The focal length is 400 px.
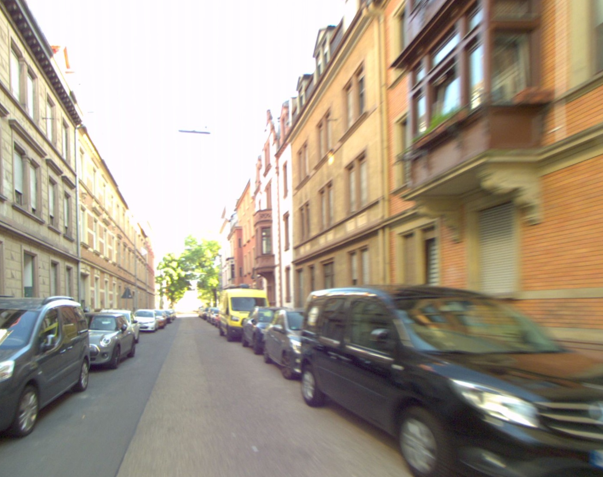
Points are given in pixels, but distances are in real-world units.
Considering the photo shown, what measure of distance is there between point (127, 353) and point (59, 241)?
27.8ft

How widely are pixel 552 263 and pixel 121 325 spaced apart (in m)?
10.1

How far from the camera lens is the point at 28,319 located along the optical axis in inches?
198

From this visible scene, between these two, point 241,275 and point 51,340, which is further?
point 241,275

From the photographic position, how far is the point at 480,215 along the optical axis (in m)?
10.1

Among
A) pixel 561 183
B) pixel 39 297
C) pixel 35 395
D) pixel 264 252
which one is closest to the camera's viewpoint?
pixel 35 395

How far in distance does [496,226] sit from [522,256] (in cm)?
113

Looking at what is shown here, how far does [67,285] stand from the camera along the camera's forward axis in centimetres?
1737

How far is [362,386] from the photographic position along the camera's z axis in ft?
14.0

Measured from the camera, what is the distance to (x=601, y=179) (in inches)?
295

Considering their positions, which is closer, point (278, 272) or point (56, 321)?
point (56, 321)

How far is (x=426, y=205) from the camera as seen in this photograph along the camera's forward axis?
10.3 m

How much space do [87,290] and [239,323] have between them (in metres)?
10.6

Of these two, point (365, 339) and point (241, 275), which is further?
point (241, 275)

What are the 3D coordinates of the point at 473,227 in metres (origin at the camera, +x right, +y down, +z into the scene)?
(3.68, -0.15, 10.15)

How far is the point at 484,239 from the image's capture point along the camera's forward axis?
999cm

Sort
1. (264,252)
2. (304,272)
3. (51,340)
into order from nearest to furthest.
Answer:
(51,340) → (304,272) → (264,252)

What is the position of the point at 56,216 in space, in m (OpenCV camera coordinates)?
(-10.68, -1.10, 16.22)

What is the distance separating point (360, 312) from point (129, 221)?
38679 mm

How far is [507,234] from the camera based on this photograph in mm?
9430

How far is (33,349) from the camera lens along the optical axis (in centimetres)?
466

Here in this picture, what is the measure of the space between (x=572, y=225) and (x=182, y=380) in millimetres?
7718

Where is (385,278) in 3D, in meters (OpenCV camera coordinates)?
(2.58, 1.35, 13.81)
